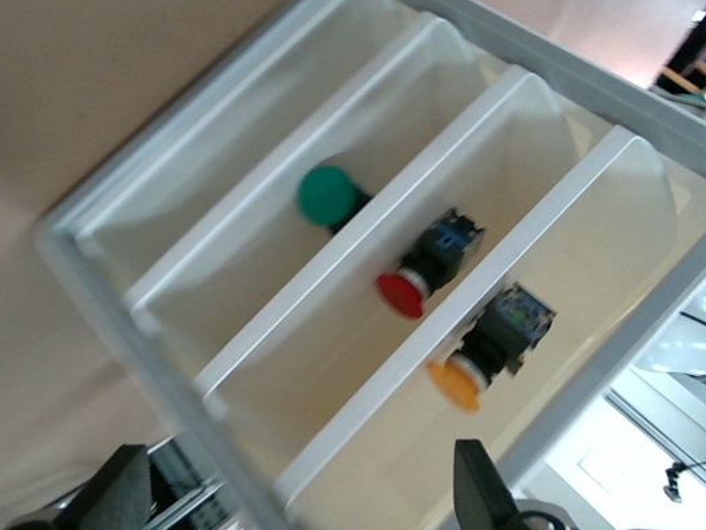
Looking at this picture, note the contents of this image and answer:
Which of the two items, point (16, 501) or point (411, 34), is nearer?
point (411, 34)

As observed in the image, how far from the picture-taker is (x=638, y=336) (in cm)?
22.9

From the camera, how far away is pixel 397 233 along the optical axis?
0.315m

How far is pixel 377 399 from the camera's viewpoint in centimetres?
24.6

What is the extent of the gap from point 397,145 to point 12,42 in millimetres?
233

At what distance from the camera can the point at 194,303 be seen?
0.323 meters

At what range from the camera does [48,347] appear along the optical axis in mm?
401

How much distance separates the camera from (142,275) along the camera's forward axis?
1.049 feet

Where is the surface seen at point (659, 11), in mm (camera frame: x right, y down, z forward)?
(563, -465, 953)

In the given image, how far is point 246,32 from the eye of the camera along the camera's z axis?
338 millimetres

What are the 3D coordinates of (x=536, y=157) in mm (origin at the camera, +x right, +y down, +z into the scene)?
(118, -69, 334)

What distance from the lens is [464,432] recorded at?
346mm

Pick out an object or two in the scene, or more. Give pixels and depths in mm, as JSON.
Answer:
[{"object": "orange-capped button", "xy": [486, 351], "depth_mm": 320}]

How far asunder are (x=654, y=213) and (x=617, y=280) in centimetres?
7.2

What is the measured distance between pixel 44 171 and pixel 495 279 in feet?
0.868

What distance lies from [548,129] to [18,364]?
0.413m

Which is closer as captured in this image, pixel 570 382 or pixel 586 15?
pixel 570 382
